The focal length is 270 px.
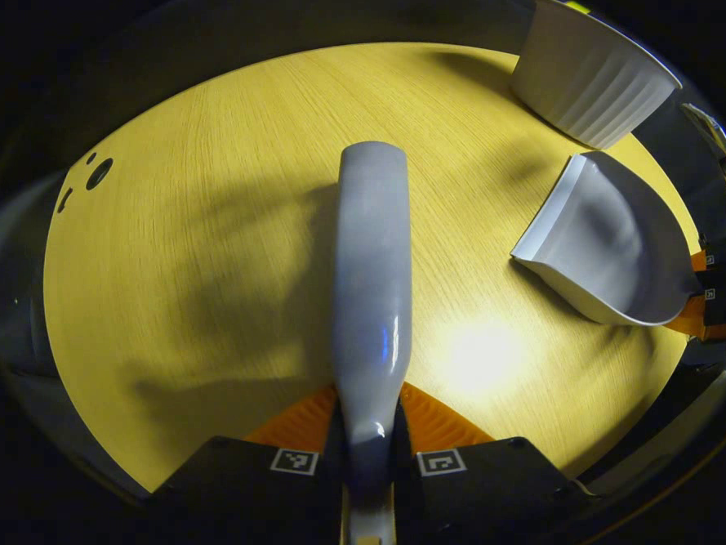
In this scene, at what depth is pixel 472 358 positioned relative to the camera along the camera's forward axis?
0.426 feet

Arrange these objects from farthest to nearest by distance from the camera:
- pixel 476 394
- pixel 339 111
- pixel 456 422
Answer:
pixel 339 111, pixel 476 394, pixel 456 422

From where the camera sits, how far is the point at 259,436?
7.7 cm

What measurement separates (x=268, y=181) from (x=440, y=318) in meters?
0.14

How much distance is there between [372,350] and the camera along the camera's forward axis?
0.10 meters

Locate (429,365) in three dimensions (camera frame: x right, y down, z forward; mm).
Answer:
(35, 56, 127)

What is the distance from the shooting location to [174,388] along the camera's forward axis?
11.0 centimetres

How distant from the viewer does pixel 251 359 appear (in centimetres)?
12.2

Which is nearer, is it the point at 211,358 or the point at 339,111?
the point at 211,358

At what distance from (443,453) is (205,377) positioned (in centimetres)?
12.5

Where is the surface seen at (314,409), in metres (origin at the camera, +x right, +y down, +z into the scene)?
(-0.022, 0.070, 0.102)

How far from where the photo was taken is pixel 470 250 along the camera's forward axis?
0.15 m

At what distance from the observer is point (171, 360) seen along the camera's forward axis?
0.377ft

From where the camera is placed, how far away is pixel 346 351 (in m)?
0.10

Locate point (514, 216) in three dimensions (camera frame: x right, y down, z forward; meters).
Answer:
(0.106, -0.045, 0.158)

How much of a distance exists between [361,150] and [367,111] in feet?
0.28

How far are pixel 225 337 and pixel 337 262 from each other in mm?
78

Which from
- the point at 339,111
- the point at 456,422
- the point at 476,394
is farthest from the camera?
the point at 339,111

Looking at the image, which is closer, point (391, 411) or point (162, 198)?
point (391, 411)

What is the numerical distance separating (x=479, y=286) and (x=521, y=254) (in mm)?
44

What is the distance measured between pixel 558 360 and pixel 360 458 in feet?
0.47

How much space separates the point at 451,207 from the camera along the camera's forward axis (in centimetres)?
15.4

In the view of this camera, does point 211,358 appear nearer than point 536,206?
Yes
